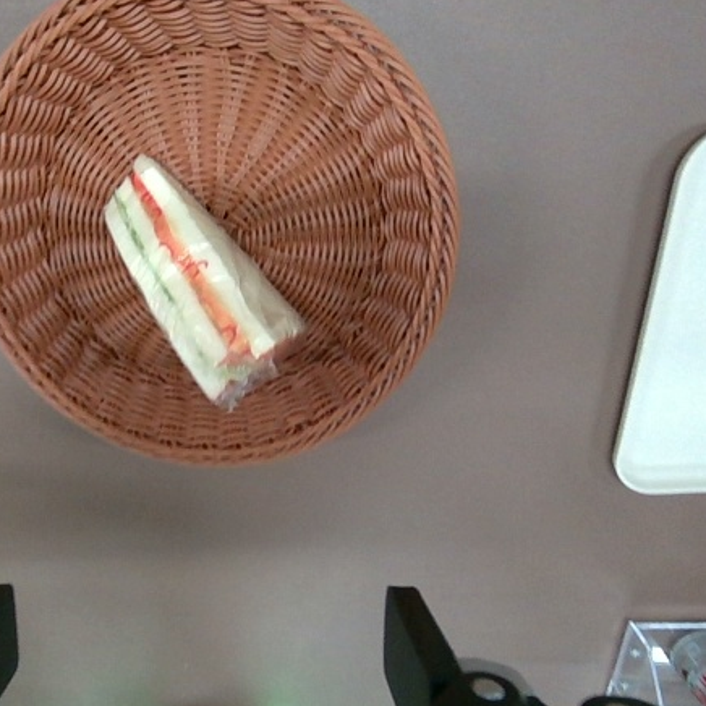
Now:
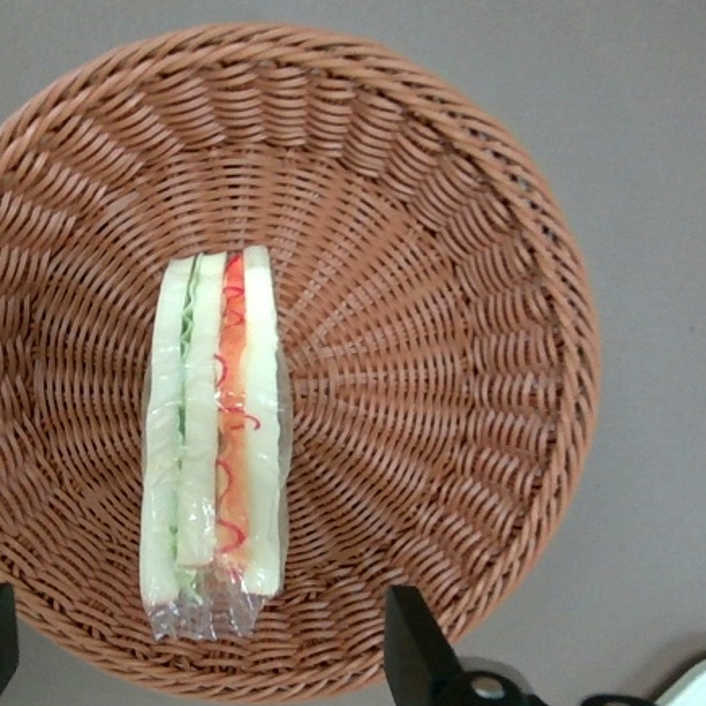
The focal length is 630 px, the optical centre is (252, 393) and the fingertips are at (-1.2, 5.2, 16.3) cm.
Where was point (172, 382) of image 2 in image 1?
[149, 277]
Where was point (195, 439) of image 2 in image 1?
[181, 299]
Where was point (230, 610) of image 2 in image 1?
[256, 371]
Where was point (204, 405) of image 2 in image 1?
[174, 276]
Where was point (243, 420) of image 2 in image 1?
[197, 267]
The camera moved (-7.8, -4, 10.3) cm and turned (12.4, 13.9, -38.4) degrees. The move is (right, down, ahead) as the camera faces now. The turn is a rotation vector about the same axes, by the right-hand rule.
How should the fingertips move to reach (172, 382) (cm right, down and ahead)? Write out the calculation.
Match in image 1: (149, 277)
Lens distortion: small
With the camera's turn undone = (149, 277) rotated by (-12.4, -13.9, 38.4) degrees = (54, 312)
Shift in x = 54 - 172 = -118 px
Pixels from centre = 54 - 252 = -198 px
Depth = (focal length × move right - pixels from centre × move ahead) / shift = (630 × (-7.8) - (-198) × 10.3) / (-118) = (-4914 - (-2039.4)) / (-118) = -2874.6 / (-118) = 24.4 cm
Right of the camera = (x - centre x) × depth / focal length = (172 - 252) × 24.4 / 630 = -3.1 cm
Down from the camera = (y - centre y) × depth / focal length = (382 - 393) × 24.4 / 630 = -0.4 cm
From the fingertips = (right, down, depth) - fingertips = (-3.1, -0.4, 24.4) - (-1.2, 5.2, 16.3) = (-1.9, -5.6, 8.1) cm
Is that point where the fingertips would close? no
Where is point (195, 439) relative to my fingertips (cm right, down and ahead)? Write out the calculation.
Match in image 1: (181, 299)
Lens distortion: small
With the camera's turn undone = (181, 299) rotated by (-12.4, -13.9, 38.4) degrees = (66, 350)
Shift in x = 66 - 195 = -129 px
Pixels from centre = 66 - 252 = -186 px
Depth = (focal length × move right - pixels from centre × move ahead) / shift = (630 × (-7.8) - (-186) × 10.3) / (-129) = (-4914 - (-1915.8)) / (-129) = -2998.2 / (-129) = 23.2 cm
Right of the camera = (x - centre x) × depth / focal length = (195 - 252) × 23.2 / 630 = -2.1 cm
Down from the camera = (y - centre y) × depth / focal length = (439 - 393) × 23.2 / 630 = 1.7 cm
From the fingertips = (right, down, depth) - fingertips = (-2.1, 1.7, 23.2) - (-1.2, 5.2, 16.3) = (-0.9, -3.5, 6.9) cm
Is that point where the fingertips would close? no
